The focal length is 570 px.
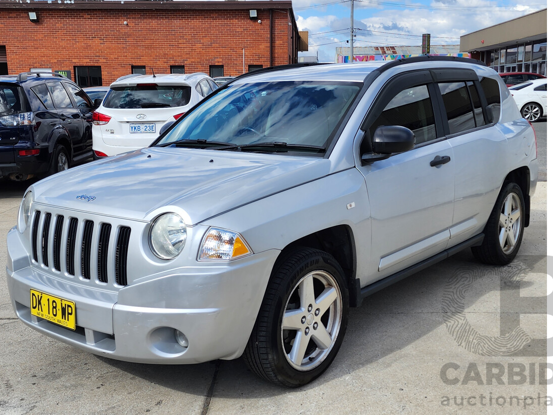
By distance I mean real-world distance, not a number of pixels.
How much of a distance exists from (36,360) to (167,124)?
2.18m

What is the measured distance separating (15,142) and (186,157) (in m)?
5.86

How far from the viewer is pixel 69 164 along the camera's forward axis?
385 inches

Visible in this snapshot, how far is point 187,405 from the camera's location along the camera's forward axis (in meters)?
3.04

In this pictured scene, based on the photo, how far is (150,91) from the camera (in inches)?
352

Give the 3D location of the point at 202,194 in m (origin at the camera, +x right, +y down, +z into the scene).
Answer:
(-0.37, -0.06, 2.87)

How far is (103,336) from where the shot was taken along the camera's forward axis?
288 cm

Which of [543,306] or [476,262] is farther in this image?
[476,262]

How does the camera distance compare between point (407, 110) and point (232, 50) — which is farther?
point (232, 50)

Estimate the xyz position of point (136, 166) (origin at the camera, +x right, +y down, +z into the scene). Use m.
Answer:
(-0.87, -0.25, 3.56)

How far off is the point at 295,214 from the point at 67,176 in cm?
148

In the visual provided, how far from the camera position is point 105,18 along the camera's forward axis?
80.7 feet

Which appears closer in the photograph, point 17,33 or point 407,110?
point 407,110

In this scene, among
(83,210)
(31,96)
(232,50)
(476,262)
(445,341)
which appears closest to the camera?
(83,210)

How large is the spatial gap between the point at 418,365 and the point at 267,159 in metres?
1.53

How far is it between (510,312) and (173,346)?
8.74ft

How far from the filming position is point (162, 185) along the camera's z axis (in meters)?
3.08

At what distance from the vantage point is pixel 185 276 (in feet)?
8.71

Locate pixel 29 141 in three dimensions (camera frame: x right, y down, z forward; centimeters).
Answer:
(-372, -100, 859)

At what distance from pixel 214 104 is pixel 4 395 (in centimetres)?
248

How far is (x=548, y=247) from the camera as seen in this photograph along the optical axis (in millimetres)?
5811

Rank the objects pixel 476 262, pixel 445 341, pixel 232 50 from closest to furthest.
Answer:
1. pixel 445 341
2. pixel 476 262
3. pixel 232 50

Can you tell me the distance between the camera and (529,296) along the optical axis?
457cm
